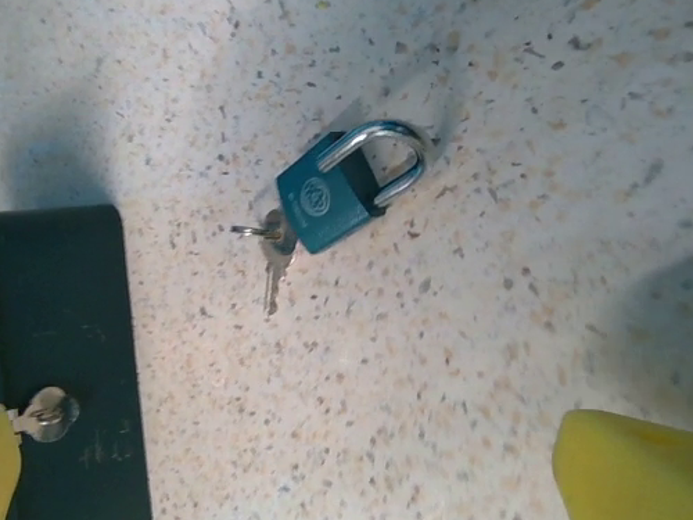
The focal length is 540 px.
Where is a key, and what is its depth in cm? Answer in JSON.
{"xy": [279, 246], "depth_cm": 16.7}
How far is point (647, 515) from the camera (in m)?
0.071
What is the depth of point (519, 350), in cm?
11.6
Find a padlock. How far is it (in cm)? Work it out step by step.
Pixel: (331, 193)
Edges: (330, 134), (380, 215)
Span in the image = √((380 - 330)² + (215 - 134)²) = 95 px
True span ≈ 2.5 cm
Depth = focal length · true span / span in the image = 540 · 2.5 / 95 = 14.2 cm
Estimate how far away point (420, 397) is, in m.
0.136
